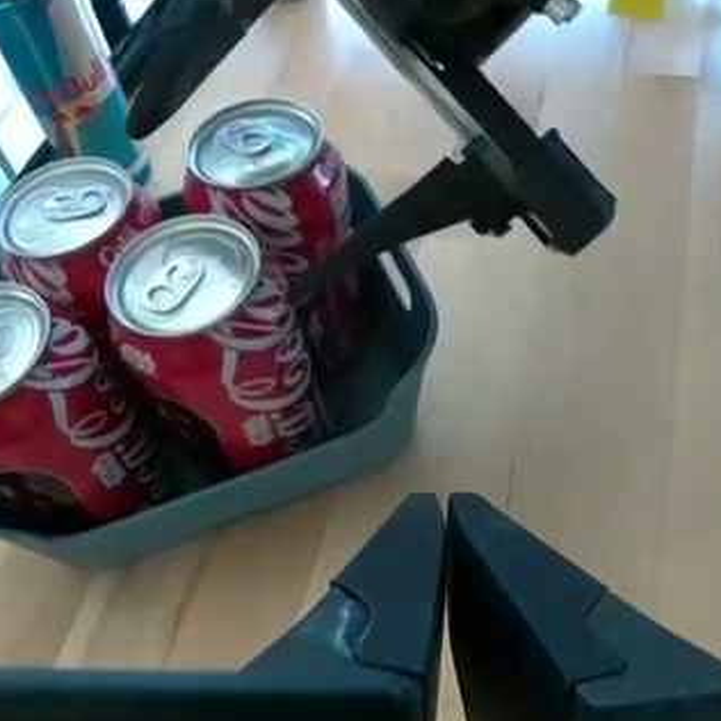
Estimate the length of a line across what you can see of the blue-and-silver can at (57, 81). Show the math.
Physical size ≈ 5.0 cm
Edge pixels: (28, 98), (106, 56)
Size in pixels = sqrt((106 - 28)^2 + (98 - 56)^2) = 89 px
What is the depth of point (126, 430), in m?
0.286
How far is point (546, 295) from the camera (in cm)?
38.8
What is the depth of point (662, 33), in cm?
50.1
